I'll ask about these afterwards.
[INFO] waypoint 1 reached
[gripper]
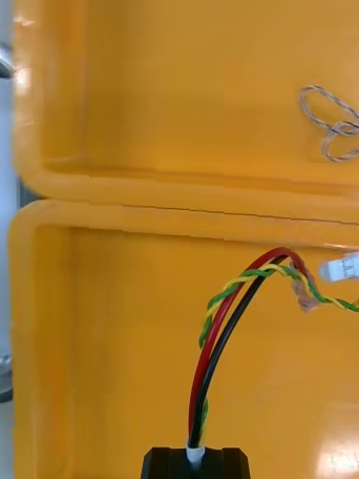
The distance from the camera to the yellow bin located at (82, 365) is 33cm.
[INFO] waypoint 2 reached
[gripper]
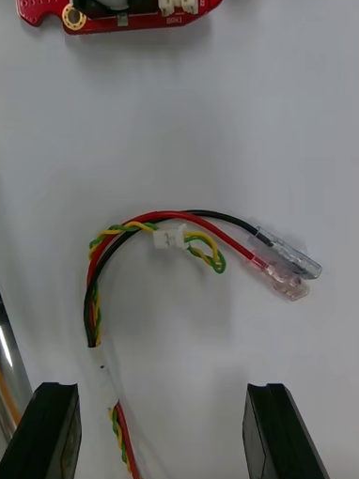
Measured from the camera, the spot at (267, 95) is 10cm away.
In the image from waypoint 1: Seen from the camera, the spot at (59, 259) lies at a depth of 29cm.
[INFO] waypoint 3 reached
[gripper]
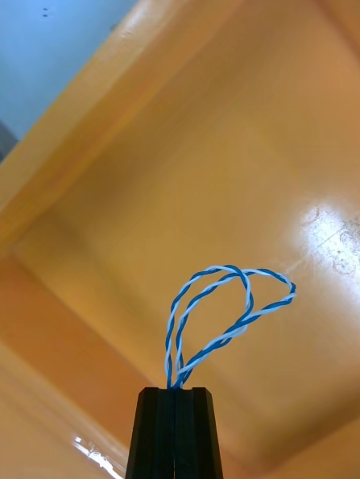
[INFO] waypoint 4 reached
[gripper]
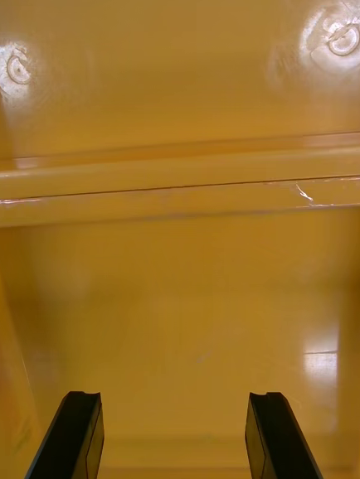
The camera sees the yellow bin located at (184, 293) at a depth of 26cm.
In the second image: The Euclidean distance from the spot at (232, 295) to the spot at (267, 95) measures 6cm.
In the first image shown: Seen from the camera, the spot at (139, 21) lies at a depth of 29cm.
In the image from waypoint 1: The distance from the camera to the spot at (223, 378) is 33cm.
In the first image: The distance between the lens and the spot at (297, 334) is 32cm.
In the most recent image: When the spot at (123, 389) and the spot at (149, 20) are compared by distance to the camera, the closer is the spot at (149, 20).
